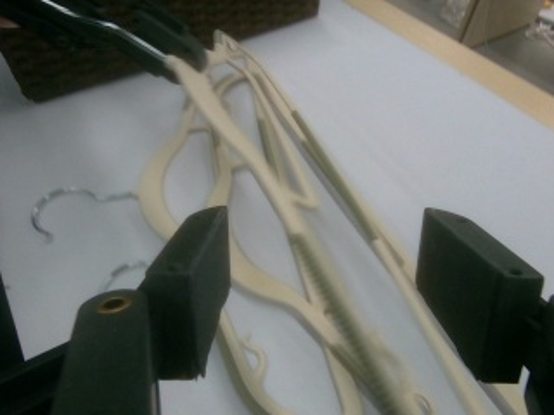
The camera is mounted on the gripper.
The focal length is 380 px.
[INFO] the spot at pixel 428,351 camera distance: 23.9 cm.
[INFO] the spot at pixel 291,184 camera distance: 32.3 cm.
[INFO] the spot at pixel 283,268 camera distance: 27.5 cm.
